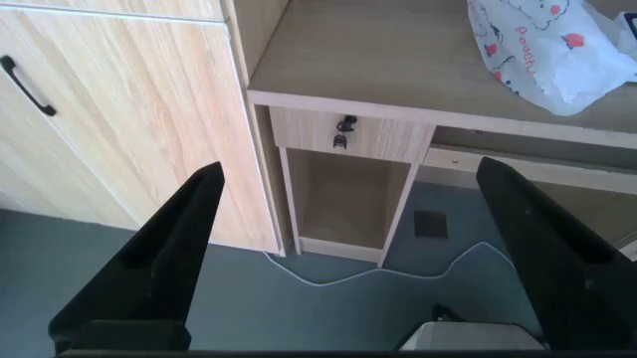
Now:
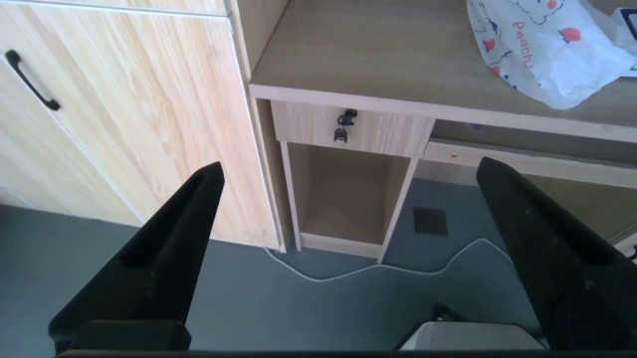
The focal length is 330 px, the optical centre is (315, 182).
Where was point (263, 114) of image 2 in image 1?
[261, 120]
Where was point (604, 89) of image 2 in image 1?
[608, 94]
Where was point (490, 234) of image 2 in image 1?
[491, 237]
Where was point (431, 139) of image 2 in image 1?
[432, 145]
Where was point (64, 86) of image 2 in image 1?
[59, 91]
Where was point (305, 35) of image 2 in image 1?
[304, 39]
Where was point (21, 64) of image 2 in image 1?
[16, 69]
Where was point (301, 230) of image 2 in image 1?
[300, 234]
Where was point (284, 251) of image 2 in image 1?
[283, 255]
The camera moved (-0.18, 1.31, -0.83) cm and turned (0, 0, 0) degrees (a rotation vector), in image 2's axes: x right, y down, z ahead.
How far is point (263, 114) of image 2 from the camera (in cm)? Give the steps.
Match in image 1: (261, 120)
Lens distortion: small
Without the rotation = (261, 120) rotated by (0, 0, 0) degrees = (261, 120)
Shift in y = 120 - 114 = 6 px, too small to triangulate
Estimated depth ≈ 65.0 cm
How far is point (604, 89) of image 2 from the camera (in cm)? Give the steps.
Match in image 1: (608, 94)
Lens distortion: small
Without the rotation = (608, 94) rotated by (0, 0, 0) degrees = (608, 94)
Shift in y = 94 - 89 = 5 px, too small to triangulate
Estimated depth ≈ 58.3 cm
